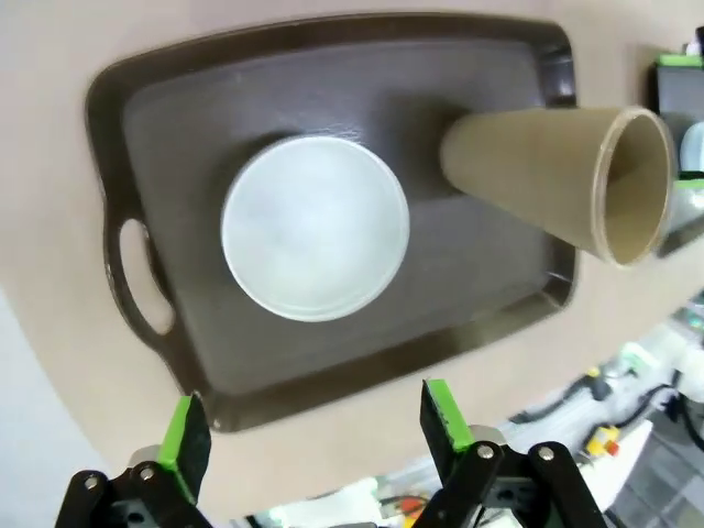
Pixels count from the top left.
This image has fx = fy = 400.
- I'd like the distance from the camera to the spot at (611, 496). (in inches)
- Roughly 40.2 inches
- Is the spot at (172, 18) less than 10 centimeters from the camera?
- No
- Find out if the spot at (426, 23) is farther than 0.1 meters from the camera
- Yes
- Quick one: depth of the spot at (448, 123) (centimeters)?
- Roughly 29.4 centimeters
